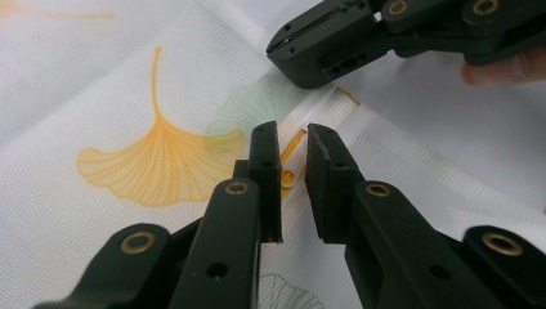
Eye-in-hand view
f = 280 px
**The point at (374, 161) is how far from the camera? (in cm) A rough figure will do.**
That's 13 centimetres.

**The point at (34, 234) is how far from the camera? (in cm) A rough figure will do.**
9 centimetres, roughly.

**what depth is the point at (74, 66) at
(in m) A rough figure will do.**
Its depth is about 0.10 metres.

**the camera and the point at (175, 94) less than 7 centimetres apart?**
no

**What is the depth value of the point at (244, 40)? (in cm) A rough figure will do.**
It's about 13 centimetres away.

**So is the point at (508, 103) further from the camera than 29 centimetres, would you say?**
no

